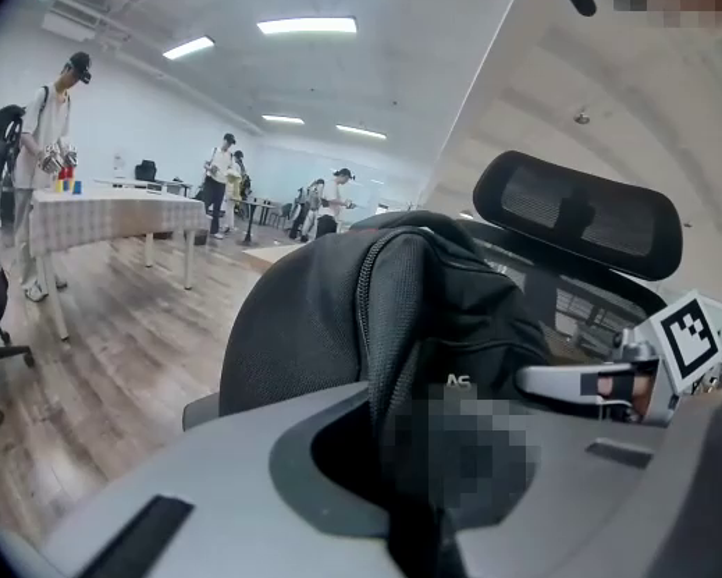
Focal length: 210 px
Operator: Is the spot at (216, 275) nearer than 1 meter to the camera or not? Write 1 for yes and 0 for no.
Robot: 0
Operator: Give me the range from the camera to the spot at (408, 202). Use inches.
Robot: The depth is 227.4 inches.
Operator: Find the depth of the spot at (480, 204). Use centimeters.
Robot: About 31.5 centimeters from the camera.
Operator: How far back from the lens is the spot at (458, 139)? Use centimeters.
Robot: Approximately 195.0 centimeters.
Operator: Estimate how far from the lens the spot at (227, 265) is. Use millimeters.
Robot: The depth is 2579 millimeters.
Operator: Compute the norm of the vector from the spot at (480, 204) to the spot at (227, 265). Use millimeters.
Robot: It comes to 3000 millimeters.
